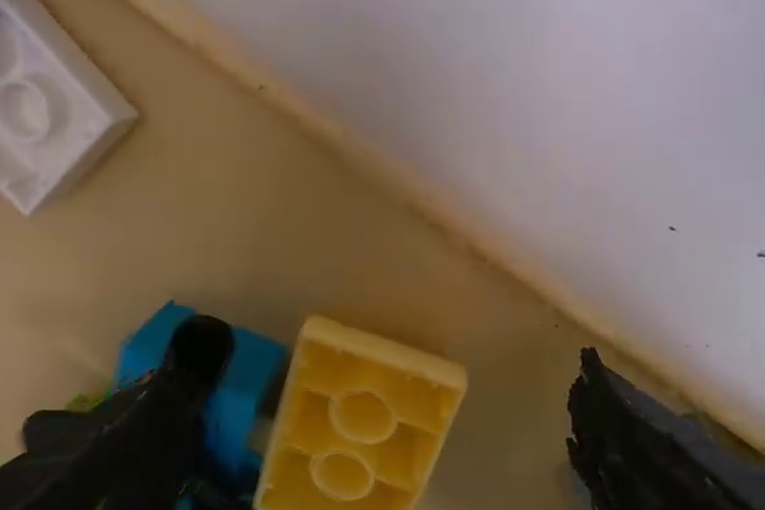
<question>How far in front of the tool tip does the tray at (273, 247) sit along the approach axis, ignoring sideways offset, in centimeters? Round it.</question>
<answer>3</answer>
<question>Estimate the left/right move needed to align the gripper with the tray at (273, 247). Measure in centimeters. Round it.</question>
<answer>left by 2</answer>
